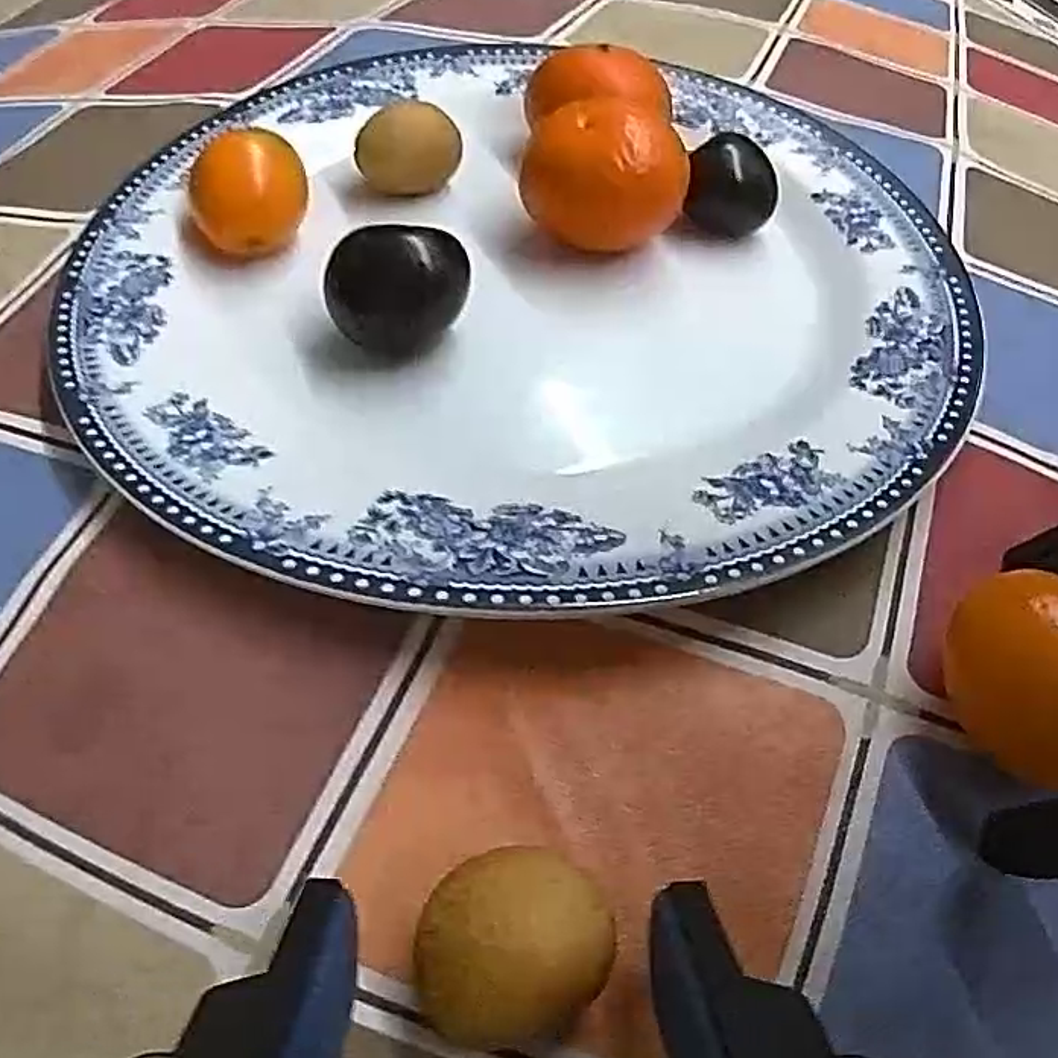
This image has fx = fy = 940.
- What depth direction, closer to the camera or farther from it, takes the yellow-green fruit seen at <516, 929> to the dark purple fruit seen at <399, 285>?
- farther
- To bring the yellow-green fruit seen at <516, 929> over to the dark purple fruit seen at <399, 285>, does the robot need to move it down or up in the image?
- up
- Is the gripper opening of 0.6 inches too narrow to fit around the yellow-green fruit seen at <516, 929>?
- yes
